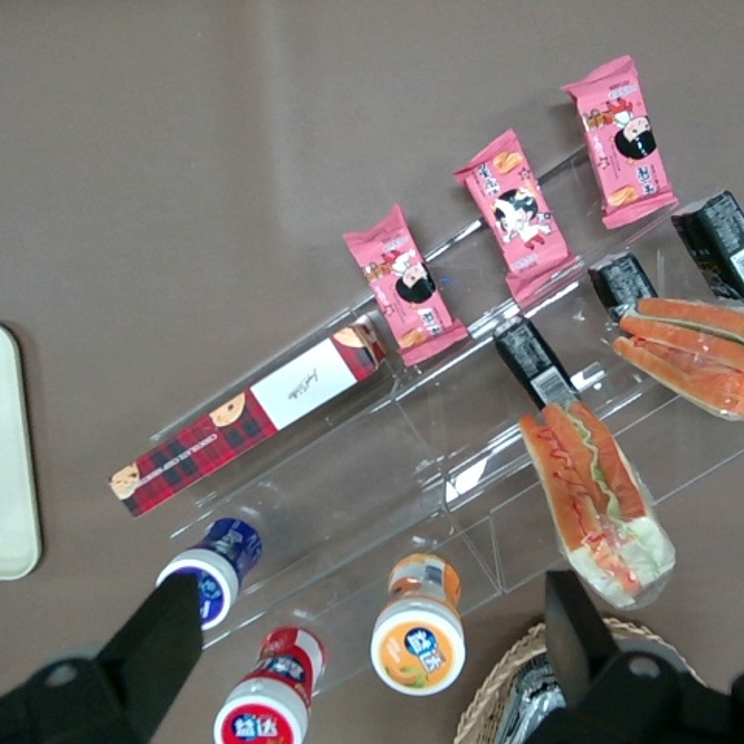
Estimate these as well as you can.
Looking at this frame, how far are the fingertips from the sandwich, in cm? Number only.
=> 23.6
